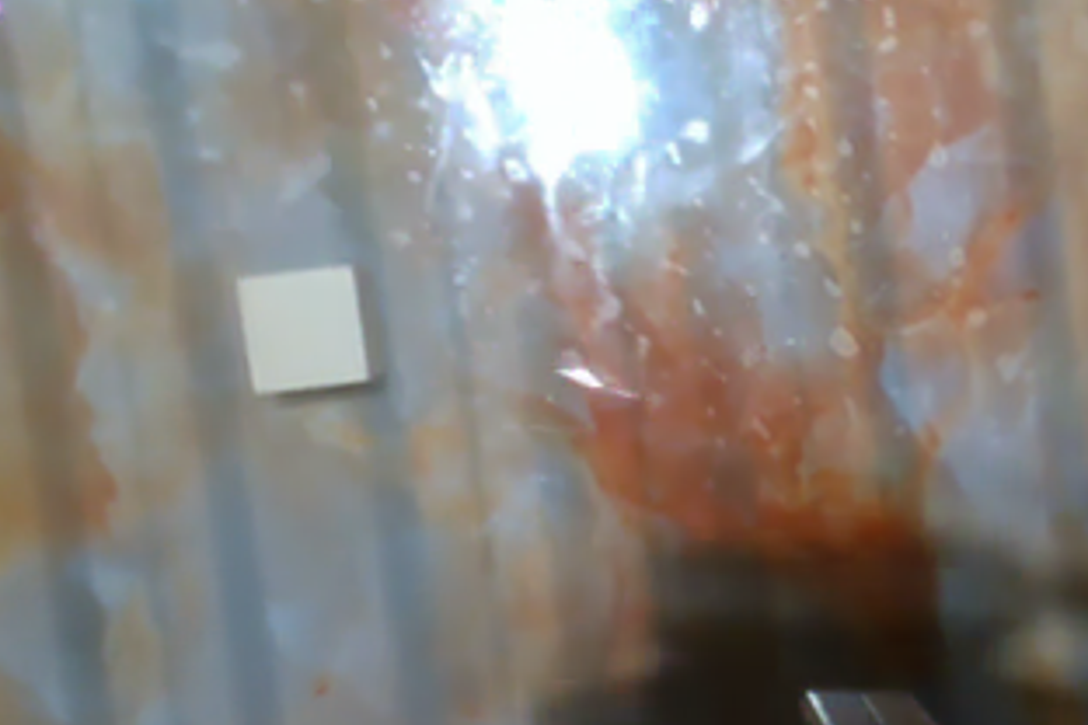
Wider than 0.05 meters? I mean the small block. (yes/no)
Answer:
no
How far does the camera sit from the small block? Report lengths in m. A rough figure will do.
Answer:
0.40
